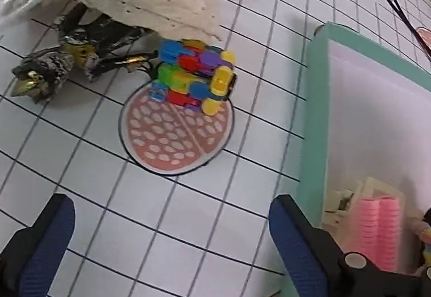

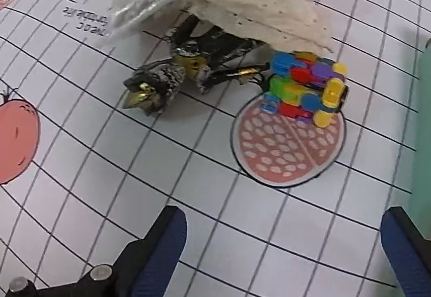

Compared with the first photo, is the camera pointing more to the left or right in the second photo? Left.
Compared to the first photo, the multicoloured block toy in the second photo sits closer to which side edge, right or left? Right.
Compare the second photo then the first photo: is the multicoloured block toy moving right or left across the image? Left.
